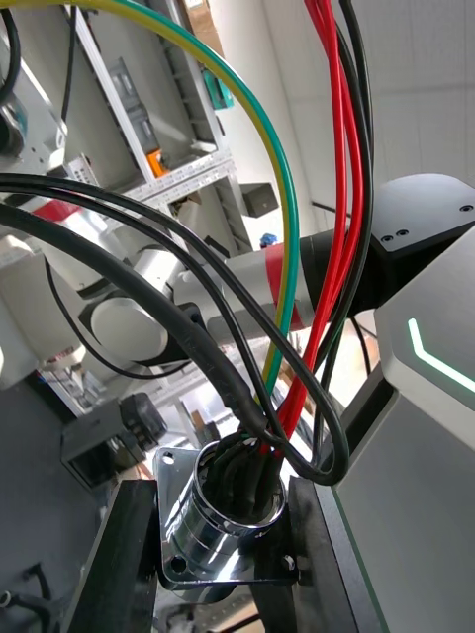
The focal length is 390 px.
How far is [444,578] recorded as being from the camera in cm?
14.1

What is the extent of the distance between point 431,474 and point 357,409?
5.6cm

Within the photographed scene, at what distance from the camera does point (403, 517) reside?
16.1 centimetres

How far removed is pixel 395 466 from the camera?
175 millimetres

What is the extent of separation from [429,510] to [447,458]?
2.2 centimetres

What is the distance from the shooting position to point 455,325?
17.9cm

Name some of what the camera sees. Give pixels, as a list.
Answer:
- flanged socket (226, 509)

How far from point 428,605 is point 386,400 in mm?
89

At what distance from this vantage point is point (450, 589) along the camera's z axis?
13.8 centimetres

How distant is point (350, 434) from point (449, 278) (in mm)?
96

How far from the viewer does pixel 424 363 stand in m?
0.177

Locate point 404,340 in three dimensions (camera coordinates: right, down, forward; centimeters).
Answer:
(8.5, 1.3, 19.3)

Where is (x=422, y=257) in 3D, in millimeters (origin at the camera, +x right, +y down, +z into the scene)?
(141, -43, 291)

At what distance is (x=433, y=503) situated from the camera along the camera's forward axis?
0.156m

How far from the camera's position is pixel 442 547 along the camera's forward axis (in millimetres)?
146
